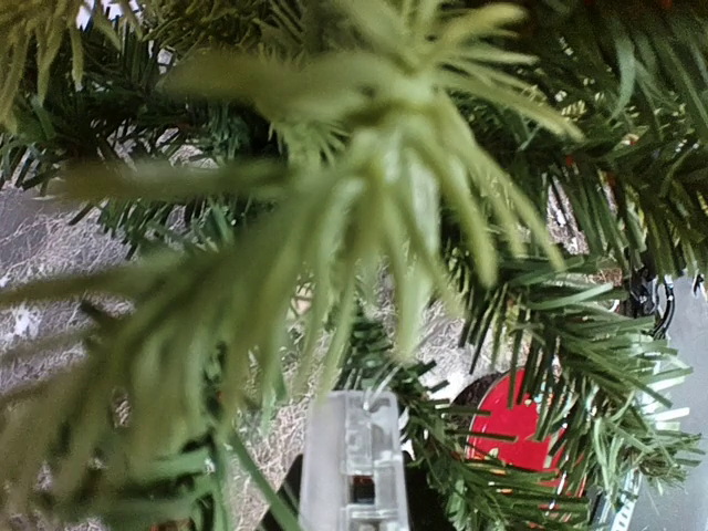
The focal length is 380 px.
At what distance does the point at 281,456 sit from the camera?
21.9 cm

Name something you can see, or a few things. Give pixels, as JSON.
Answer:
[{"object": "clear plastic box", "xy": [355, 454]}]

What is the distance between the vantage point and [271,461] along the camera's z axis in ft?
0.707

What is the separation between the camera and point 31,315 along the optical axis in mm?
191

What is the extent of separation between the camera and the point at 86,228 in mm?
229

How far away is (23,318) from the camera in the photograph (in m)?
0.188

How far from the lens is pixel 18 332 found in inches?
7.22

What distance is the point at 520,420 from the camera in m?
0.284
